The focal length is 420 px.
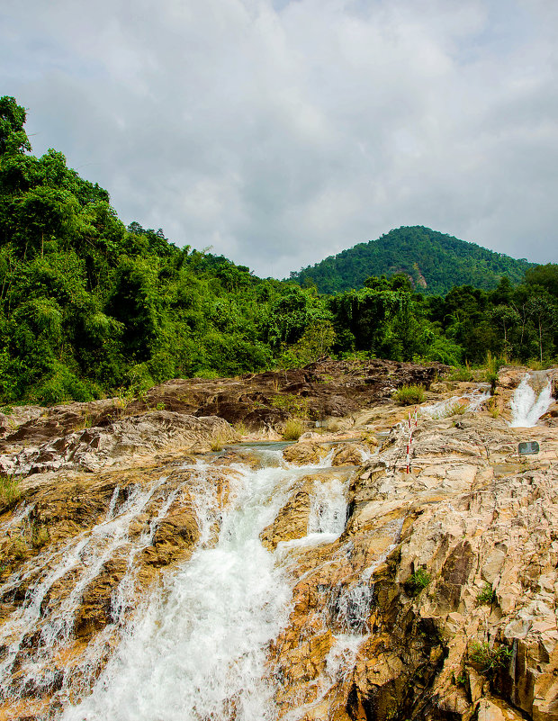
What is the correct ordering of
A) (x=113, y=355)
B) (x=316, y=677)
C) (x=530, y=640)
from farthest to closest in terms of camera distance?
1. (x=113, y=355)
2. (x=316, y=677)
3. (x=530, y=640)

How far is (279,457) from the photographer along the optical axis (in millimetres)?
10617

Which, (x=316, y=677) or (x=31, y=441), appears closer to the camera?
(x=316, y=677)

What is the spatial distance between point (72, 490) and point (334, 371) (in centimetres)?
1420

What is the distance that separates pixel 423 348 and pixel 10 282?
977 inches

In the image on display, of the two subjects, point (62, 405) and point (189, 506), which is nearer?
point (189, 506)

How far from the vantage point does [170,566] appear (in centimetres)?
693

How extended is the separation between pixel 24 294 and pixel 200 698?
19.0m

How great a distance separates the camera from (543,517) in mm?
5133

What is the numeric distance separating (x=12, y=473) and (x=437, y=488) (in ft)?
31.5

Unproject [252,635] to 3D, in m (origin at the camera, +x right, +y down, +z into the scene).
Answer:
(-0.36, 3.73, 5.71)

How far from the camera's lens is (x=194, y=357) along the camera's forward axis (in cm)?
2400

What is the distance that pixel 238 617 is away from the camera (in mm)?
5992

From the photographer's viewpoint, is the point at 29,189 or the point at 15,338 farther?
the point at 29,189

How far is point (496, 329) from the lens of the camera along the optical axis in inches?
1267

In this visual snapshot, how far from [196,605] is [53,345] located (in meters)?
16.0

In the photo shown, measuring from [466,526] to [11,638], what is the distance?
6791 mm

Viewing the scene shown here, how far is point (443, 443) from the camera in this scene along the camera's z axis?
8.68 m

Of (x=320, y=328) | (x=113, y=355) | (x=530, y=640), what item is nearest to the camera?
(x=530, y=640)

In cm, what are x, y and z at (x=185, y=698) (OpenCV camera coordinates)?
(-116, 422, 525)

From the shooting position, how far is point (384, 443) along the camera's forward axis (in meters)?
10.2

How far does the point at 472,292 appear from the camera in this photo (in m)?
52.5

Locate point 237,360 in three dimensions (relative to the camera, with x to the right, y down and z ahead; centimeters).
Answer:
(-255, 0, 2556)
